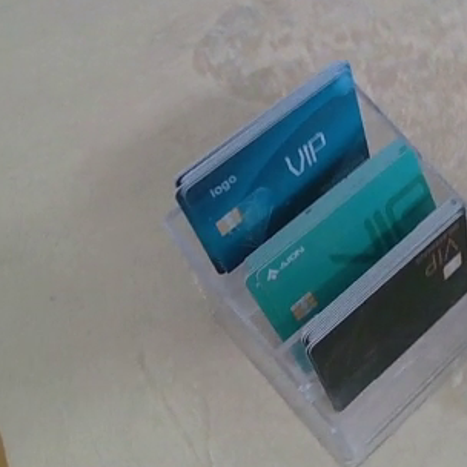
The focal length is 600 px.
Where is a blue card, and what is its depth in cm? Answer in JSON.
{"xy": [280, 165], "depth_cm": 24.5}
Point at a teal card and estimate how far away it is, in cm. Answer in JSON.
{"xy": [341, 254], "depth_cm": 24.4}
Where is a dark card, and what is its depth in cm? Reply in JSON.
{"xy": [395, 312], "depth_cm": 24.4}
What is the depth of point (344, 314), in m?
0.23
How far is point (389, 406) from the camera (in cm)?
26.1
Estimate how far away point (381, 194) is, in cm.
24.8
